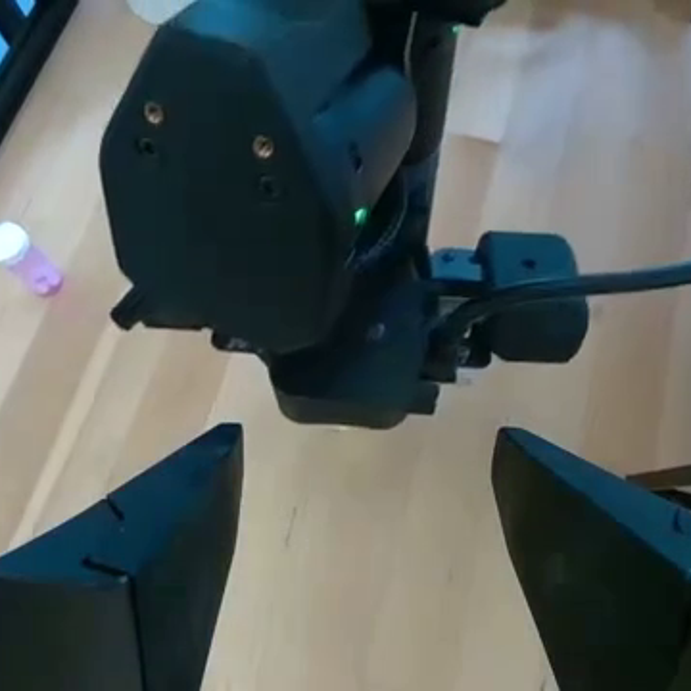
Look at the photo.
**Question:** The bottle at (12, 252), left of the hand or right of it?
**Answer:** left

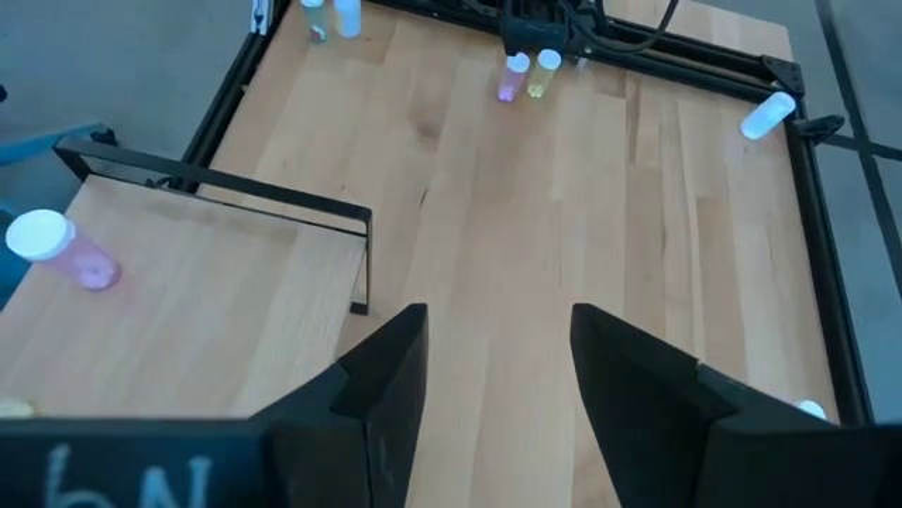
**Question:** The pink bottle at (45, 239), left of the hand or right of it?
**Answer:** left

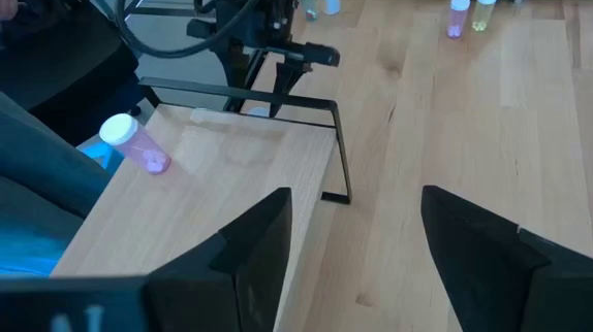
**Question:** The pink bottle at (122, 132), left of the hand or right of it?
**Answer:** left

